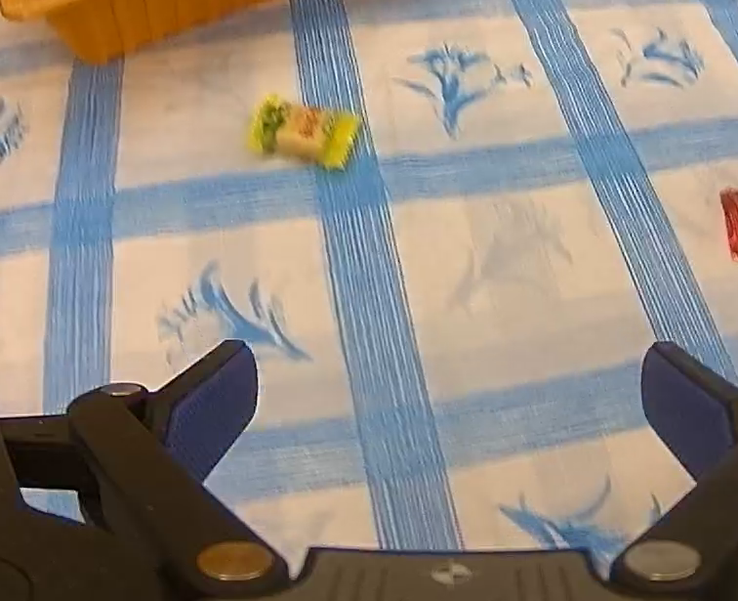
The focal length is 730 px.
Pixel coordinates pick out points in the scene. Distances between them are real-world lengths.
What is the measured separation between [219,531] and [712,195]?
0.301 meters

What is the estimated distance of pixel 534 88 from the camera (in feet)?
1.104

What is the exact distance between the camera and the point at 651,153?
31.8 cm

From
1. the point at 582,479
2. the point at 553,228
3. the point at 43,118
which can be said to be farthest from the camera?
the point at 43,118

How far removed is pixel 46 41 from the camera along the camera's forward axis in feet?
1.157

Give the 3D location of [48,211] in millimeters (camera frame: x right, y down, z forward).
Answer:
(-144, -35, 302)

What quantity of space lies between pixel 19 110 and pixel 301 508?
23.8 cm

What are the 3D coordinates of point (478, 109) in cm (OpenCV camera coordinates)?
(5.1, -8.9, 33.0)

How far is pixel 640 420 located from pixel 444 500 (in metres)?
0.079

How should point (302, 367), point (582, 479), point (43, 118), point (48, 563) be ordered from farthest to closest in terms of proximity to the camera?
1. point (43, 118)
2. point (302, 367)
3. point (582, 479)
4. point (48, 563)

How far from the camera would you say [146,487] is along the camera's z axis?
3.07 inches

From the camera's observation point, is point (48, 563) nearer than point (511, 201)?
Yes

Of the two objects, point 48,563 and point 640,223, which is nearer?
point 48,563

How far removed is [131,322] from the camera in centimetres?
27.9

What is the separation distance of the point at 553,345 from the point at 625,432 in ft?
0.144

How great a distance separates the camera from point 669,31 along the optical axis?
0.358m

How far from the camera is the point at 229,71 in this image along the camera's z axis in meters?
0.341

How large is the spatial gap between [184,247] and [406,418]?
0.374 ft

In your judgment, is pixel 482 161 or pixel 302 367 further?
pixel 482 161

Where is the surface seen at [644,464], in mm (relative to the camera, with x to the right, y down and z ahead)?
(99, 63, 251)

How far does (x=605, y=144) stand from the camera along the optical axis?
1.052 feet

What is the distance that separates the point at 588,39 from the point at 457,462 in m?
0.233

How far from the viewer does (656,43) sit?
354mm
